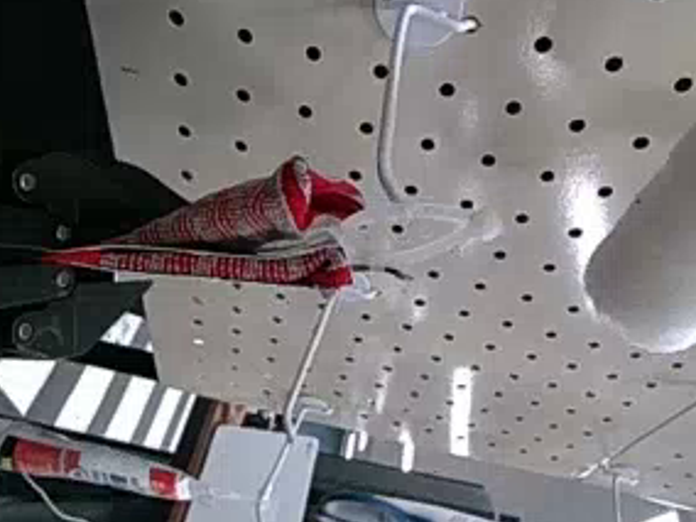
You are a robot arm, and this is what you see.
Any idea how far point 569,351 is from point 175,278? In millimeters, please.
roughly 267mm
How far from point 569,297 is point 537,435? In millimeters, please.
Just about 188mm.
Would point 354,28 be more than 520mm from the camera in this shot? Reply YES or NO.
NO.
